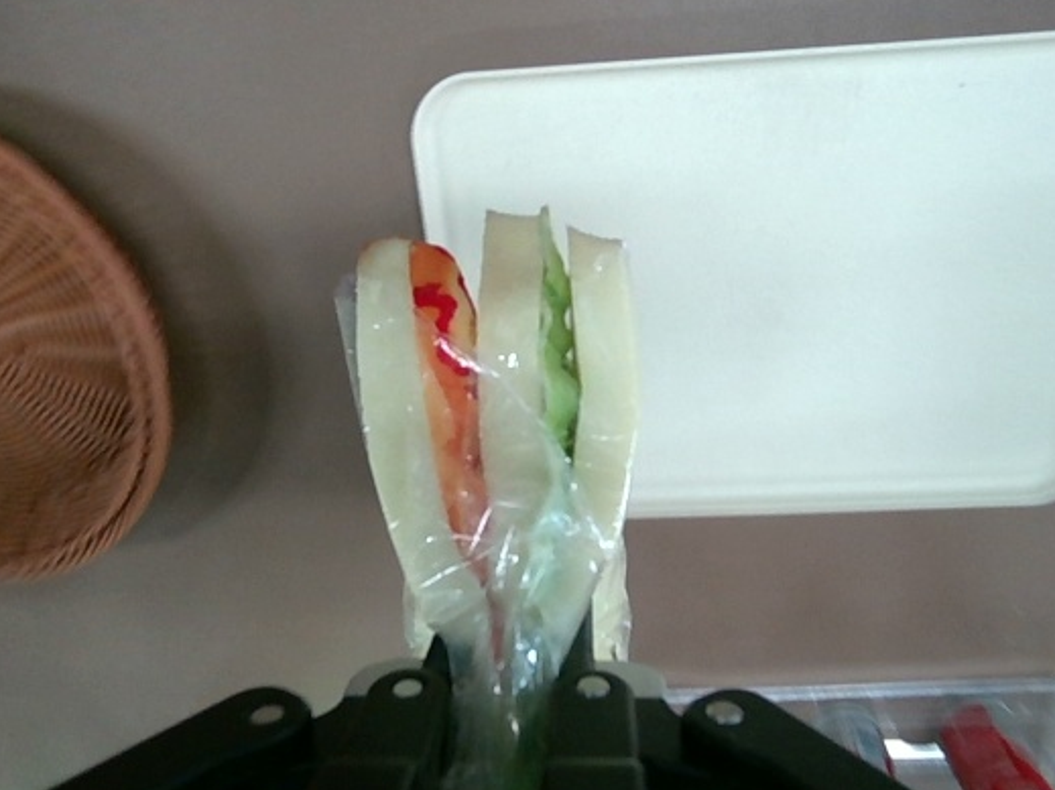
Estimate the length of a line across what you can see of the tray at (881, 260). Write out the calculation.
Physical size ~ 27.5 cm
Edge pixels: (788, 51), (821, 513)
Size in pixels = sqrt((821 - 788)**2 + (513 - 51)**2) = 463 px
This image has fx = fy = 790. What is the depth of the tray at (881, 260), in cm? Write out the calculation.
Distance = focal length * physical size / size in pixels = 790 * 27.5 / 463 = 46.9 cm
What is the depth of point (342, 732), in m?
0.110
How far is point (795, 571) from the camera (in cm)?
51.9
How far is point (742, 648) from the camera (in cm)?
54.5
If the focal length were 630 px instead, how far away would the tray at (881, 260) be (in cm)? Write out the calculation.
Distance = focal length * physical size / size in pixels = 630 * 27.5 / 463 = 37.4 cm
